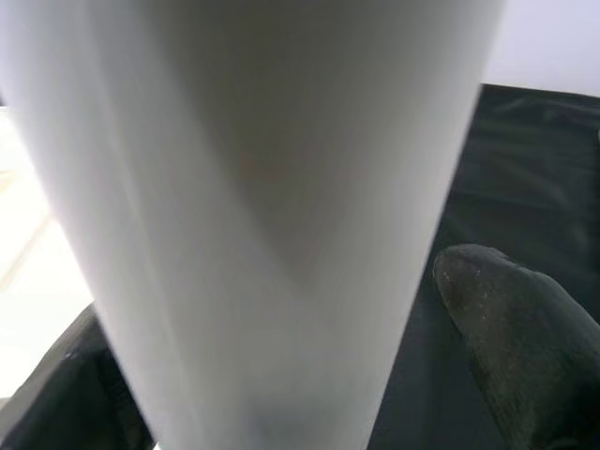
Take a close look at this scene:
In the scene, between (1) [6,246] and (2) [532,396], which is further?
(1) [6,246]

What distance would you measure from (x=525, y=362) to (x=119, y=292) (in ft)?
0.219

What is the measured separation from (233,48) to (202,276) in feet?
0.084

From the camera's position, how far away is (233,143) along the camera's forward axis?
0.134ft

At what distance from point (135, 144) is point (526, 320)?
0.226 ft

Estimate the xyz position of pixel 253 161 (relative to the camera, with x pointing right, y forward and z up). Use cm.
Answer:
(-0.5, 4.2, 0.6)

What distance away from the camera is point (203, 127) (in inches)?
1.61

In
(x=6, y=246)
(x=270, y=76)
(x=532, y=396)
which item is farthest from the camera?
(x=6, y=246)

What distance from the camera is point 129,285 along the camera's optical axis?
0.170ft

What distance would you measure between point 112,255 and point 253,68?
3.4 cm

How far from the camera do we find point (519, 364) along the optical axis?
0.066 meters

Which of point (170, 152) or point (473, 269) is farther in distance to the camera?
point (473, 269)

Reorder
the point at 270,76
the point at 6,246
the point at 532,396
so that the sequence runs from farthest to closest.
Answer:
the point at 6,246 > the point at 532,396 > the point at 270,76

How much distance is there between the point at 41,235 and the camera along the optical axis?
0.979 ft

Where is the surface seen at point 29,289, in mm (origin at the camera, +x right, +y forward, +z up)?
(-187, 261, -48)

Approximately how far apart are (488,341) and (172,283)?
0.061m

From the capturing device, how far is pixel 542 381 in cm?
6.1

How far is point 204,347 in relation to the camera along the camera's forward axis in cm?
4.8

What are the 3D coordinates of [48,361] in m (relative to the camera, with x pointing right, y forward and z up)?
(-0.035, 0.053, -0.020)

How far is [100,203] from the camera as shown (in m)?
0.061

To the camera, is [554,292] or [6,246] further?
[6,246]

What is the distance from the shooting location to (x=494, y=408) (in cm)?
7.2
